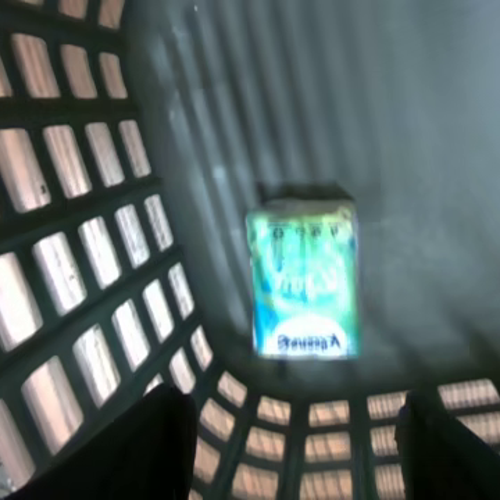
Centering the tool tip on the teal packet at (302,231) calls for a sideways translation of 0.4 cm to the right.
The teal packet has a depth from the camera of 20.4 cm.
